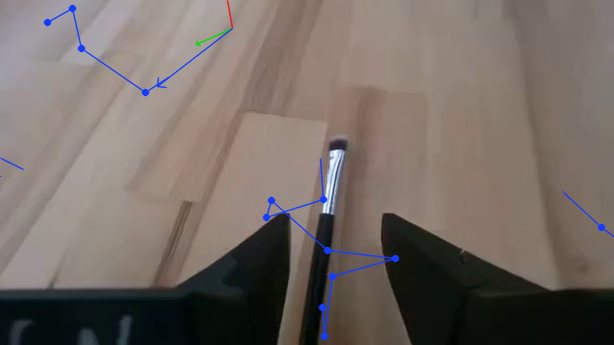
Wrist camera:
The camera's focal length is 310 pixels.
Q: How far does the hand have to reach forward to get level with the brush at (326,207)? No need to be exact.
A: Approx. 0.02 metres.
